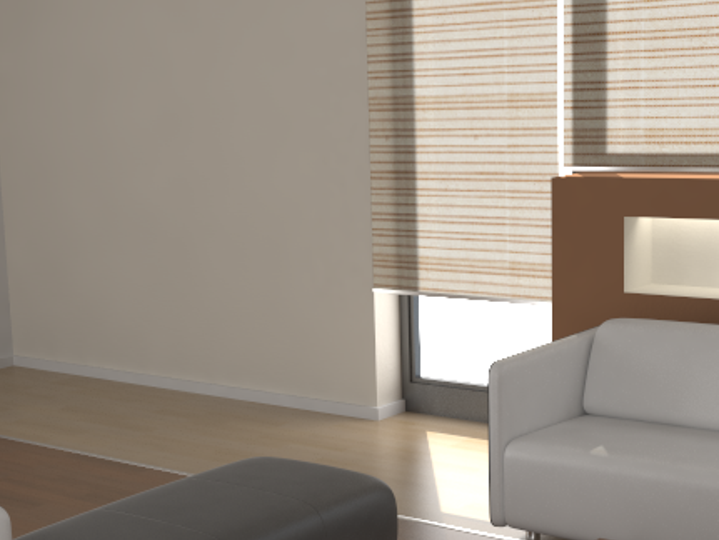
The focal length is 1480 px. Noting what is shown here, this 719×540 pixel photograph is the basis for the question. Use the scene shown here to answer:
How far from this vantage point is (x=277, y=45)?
7313 millimetres

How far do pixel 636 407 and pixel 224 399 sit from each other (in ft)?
9.06

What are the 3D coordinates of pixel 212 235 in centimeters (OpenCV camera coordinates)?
(-77, -18, 773)

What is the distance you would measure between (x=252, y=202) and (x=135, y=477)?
1.80 meters

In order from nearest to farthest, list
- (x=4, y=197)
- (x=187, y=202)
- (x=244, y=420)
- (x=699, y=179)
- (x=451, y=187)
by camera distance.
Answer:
1. (x=699, y=179)
2. (x=451, y=187)
3. (x=244, y=420)
4. (x=187, y=202)
5. (x=4, y=197)

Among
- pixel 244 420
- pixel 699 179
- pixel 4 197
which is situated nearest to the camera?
pixel 699 179

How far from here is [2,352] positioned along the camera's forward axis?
8.76 metres

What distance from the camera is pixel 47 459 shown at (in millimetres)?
6638

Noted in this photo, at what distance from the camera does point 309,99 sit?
7.24 meters

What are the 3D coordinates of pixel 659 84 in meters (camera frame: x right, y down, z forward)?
(1.19, -0.74, 6.18)

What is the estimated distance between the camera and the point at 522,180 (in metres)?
6.60

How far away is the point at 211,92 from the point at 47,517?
2.69m

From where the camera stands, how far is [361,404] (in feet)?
24.0

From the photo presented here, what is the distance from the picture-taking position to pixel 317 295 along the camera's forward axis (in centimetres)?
737

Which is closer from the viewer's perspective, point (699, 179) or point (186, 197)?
point (699, 179)

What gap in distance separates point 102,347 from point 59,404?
26.5 inches

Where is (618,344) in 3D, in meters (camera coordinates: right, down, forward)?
(0.96, 0.28, 5.71)

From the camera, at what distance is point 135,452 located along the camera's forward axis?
6725mm

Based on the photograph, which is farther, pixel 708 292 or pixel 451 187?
pixel 451 187

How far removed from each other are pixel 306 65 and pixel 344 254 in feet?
3.05

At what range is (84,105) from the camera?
817 cm

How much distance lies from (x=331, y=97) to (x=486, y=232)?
1.05m

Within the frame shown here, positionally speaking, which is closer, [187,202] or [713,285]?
[713,285]
